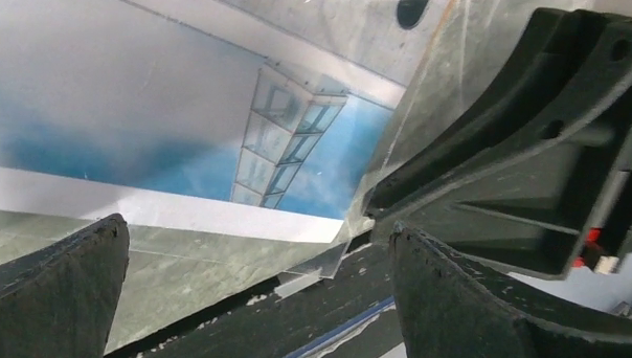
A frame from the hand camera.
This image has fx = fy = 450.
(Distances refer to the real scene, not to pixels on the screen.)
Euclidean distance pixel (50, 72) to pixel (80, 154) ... 29 mm.
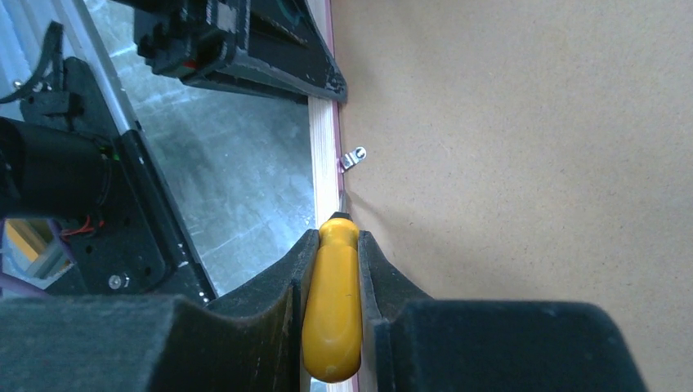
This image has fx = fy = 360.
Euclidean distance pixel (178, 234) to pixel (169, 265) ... 22 mm.
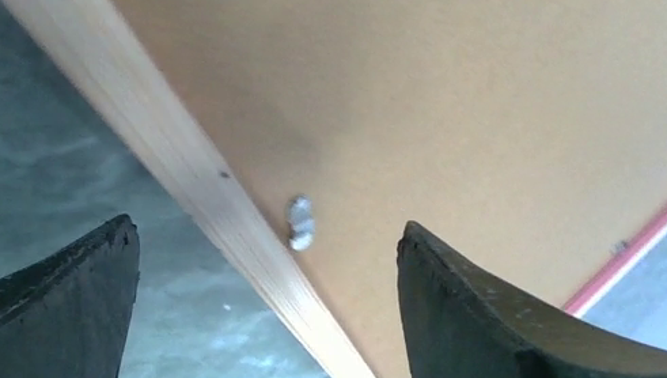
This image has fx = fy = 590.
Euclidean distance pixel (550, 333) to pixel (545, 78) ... 174 mm.
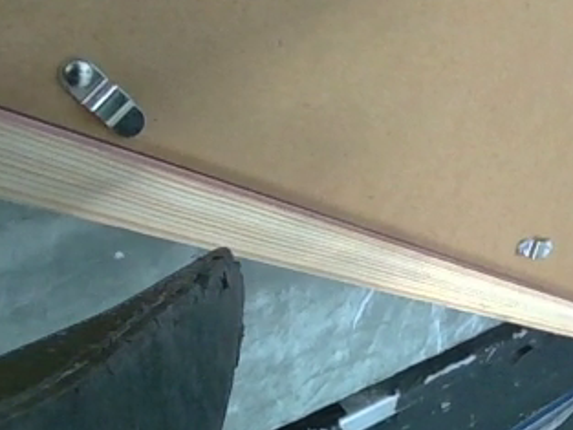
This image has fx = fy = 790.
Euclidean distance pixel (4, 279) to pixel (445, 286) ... 140 mm.
